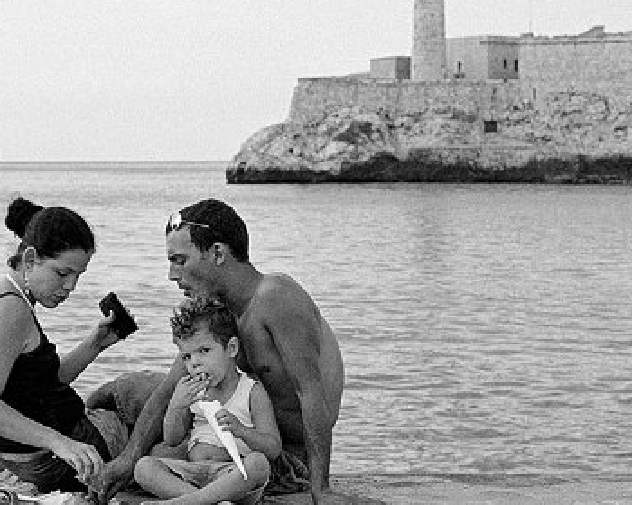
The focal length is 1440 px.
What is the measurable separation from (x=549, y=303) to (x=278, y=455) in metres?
20.7

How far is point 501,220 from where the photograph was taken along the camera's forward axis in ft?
174

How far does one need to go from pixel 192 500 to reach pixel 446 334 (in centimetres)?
1624

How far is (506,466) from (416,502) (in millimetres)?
6820

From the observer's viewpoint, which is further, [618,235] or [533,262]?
[618,235]

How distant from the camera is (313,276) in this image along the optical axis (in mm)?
29671

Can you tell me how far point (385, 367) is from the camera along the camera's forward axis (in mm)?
16370

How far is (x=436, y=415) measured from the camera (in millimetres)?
13186

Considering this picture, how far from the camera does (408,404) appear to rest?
44.9ft

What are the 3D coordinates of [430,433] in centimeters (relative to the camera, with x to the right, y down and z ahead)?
(96, 153, 1220)

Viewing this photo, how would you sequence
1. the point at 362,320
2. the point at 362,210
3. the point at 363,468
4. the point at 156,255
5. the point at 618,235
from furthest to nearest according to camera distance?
the point at 362,210 → the point at 618,235 → the point at 156,255 → the point at 362,320 → the point at 363,468

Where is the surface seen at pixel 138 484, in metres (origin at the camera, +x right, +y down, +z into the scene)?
(-0.54, 0.70, 4.34)

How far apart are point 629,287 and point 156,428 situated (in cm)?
2433

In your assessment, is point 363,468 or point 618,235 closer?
point 363,468

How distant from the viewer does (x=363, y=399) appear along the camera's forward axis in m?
13.8

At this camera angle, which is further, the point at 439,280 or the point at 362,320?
the point at 439,280

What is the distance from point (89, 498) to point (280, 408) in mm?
657

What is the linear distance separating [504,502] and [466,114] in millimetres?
76793

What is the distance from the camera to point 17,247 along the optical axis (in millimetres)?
4427

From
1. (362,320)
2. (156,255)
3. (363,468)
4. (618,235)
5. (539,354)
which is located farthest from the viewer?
(618,235)

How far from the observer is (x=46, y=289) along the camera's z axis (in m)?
4.30

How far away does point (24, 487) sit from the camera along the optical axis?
419cm

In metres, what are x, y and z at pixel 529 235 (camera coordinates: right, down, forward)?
(6.54, -0.52, 44.54)
